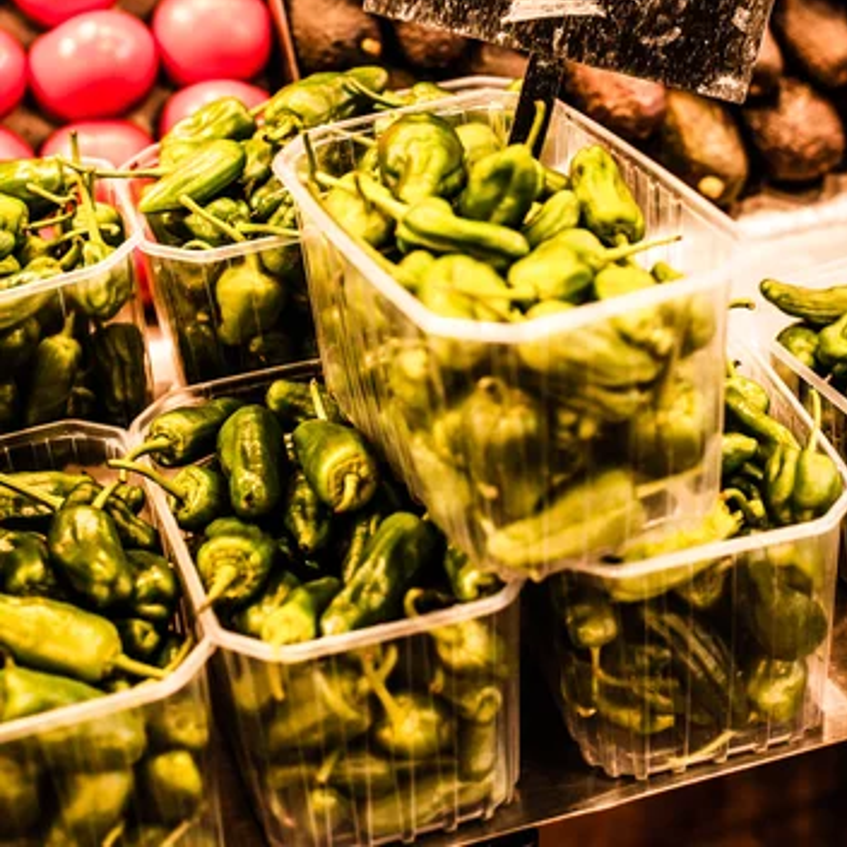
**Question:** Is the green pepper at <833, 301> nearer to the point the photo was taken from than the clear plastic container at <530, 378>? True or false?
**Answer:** False

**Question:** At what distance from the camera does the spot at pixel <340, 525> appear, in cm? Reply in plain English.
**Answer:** The camera sees the spot at pixel <340, 525> at a depth of 78.4 centimetres.

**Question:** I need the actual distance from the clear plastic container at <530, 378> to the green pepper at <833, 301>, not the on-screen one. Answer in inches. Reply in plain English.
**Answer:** In the real scene, the clear plastic container at <530, 378> and the green pepper at <833, 301> are separated by 10.2 inches, point to point.

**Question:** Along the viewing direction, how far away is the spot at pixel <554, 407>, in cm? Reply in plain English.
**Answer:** Seen from the camera, the spot at pixel <554, 407> lies at a depth of 70.6 centimetres.

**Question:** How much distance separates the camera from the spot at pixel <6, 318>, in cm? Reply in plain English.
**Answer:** From the viewpoint of this photo, the spot at pixel <6, 318> is 84.6 centimetres away.

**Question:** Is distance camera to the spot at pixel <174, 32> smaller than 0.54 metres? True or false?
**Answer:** False

